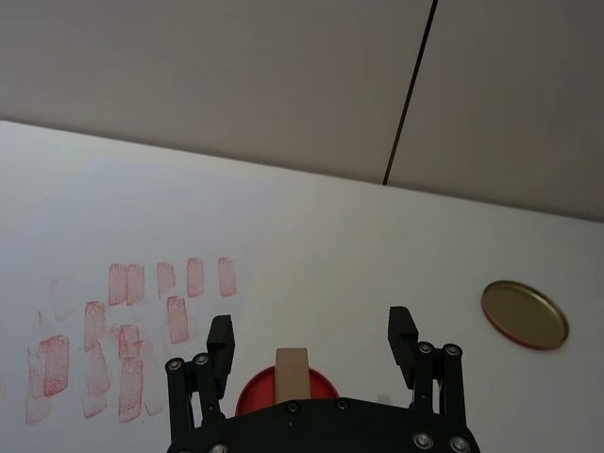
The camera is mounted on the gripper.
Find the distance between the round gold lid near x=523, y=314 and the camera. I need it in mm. 312 millimetres
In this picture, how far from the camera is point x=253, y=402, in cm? 22.5 centimetres
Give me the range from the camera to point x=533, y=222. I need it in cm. 41.5 centimetres
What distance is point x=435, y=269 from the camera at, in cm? 34.4 centimetres
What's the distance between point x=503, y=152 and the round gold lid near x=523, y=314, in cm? 18.1 centimetres
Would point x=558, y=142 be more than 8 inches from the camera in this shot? yes
